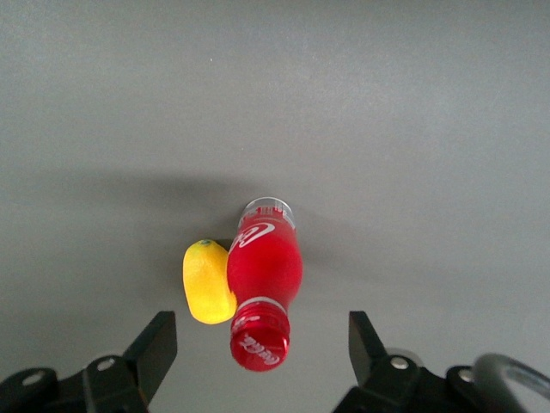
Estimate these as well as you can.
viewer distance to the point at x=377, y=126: 11.7 inches
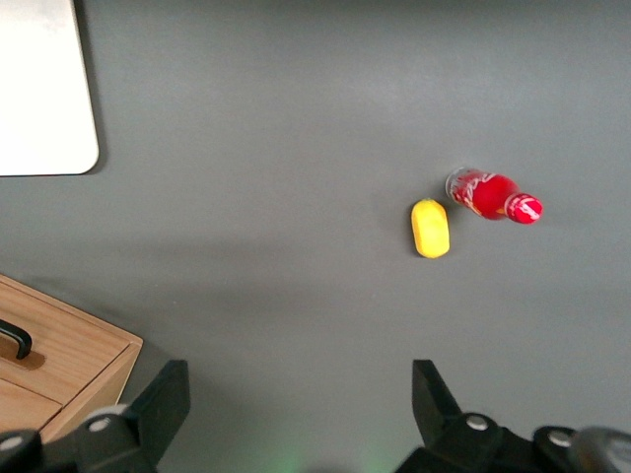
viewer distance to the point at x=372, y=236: 21.6 inches
